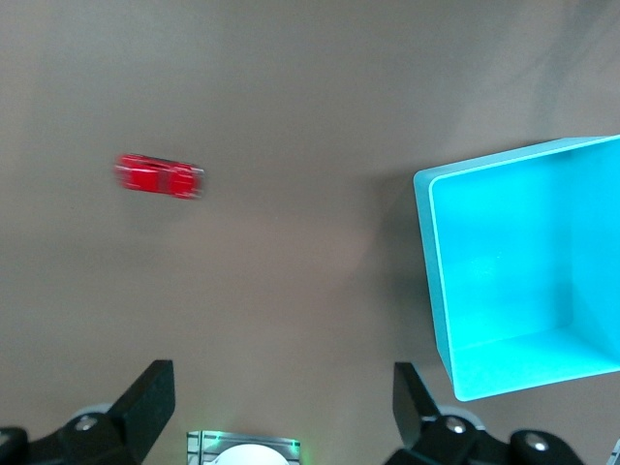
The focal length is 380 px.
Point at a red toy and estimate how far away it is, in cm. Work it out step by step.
Pixel: (139, 171)
Edge pixels: (114, 168), (202, 184)
Apparent span = √((202 − 114)² + (184 − 168)²) = 89 px
Real span ≈ 12.0 cm
Distance from the camera = focal length × real span / apparent span = 380 × 12.0 / 89 = 51.2 cm
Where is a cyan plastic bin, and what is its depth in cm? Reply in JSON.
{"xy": [519, 223], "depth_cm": 54.6}
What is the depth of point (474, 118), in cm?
50.0
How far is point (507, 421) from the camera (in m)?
0.657
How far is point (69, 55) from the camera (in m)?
0.465
